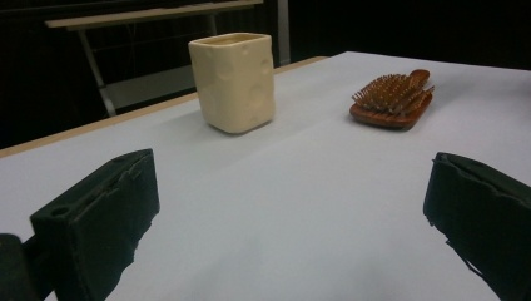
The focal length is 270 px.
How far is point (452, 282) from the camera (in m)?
0.162
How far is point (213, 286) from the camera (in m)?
0.172
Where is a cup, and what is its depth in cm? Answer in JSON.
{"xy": [233, 80], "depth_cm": 31.0}
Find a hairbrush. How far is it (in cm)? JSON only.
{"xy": [393, 99], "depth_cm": 34.2}
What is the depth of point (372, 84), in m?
0.385
